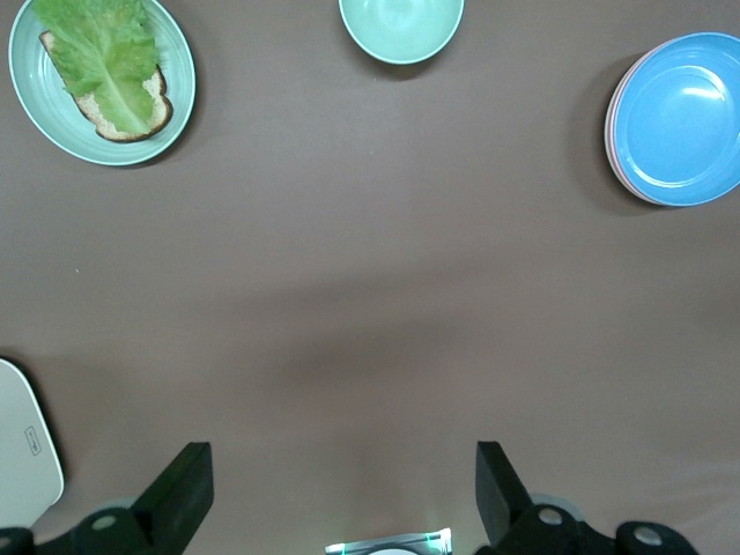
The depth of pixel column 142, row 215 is 22 inches.
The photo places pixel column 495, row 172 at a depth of 22 inches.
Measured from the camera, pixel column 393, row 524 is 27 inches away.
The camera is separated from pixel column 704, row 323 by 25 inches.
